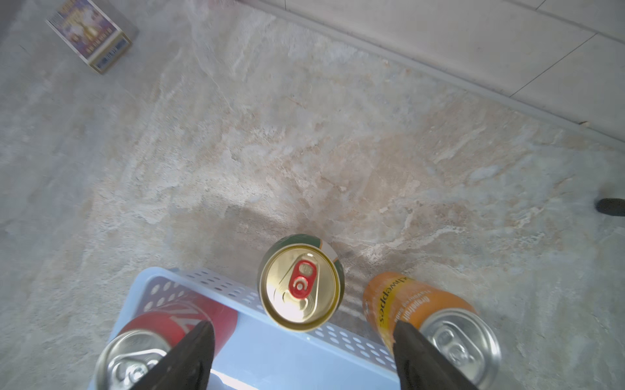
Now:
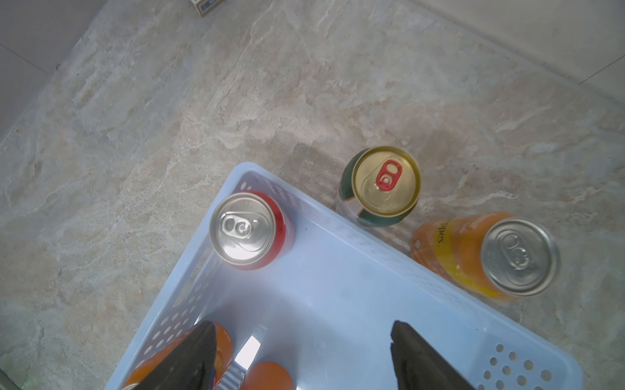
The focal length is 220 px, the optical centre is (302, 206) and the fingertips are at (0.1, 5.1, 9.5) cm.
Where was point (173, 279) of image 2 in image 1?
out of view
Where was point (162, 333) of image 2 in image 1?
out of view
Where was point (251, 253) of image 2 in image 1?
out of view
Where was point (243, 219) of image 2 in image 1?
[137, 363]
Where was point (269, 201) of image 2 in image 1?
[168, 329]
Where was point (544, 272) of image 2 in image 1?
[484, 366]
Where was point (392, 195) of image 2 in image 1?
[311, 300]
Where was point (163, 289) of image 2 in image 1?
out of view
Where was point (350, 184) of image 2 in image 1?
[262, 290]
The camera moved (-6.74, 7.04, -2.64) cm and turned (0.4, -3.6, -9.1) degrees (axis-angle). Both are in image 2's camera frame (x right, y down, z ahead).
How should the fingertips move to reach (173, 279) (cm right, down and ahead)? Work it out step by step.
In image 1: out of view, so can't triangulate
Estimated depth ≈ 21.0 cm
Right of the camera ≈ -12.4 cm
Down from the camera ≈ 6.5 cm
Offset = (right, down, depth) - fingertips = (-12.4, 6.5, 21.0) - (0.1, 5.1, 9.5) = (-12.5, 1.4, 11.5) cm
Between the fingers? no
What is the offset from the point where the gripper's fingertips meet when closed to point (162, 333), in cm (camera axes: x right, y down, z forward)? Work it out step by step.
In image 1: out of view, so can't triangulate
Estimated depth ≈ 22.5 cm
Right of the camera ≈ -14.4 cm
Down from the camera ≈ 12.1 cm
Offset = (right, down, depth) - fingertips = (-14.4, 12.1, 22.5) - (0.1, 5.1, 9.5) = (-14.5, 7.0, 13.0) cm
Between the fingers? no
